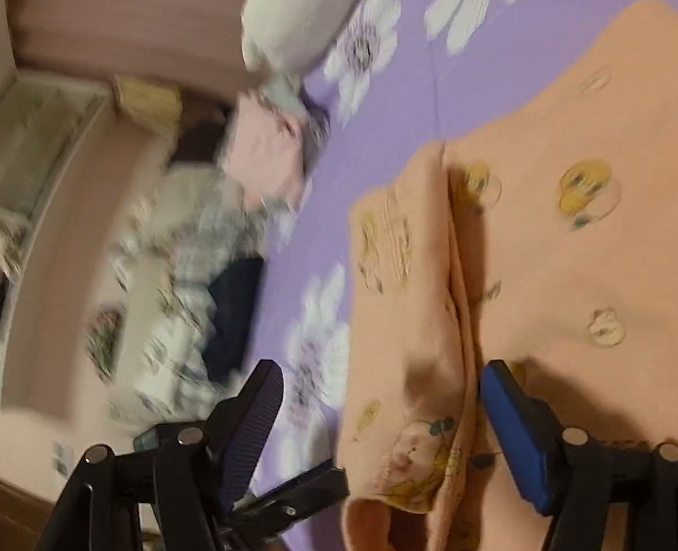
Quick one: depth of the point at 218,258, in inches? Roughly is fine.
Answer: 43
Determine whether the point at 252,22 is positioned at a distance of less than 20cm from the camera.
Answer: No
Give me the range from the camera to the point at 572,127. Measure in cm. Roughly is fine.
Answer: 11
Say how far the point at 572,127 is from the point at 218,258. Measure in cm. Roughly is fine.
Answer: 110
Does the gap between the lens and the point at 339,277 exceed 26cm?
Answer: Yes
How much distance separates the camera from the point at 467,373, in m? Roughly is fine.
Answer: 0.13
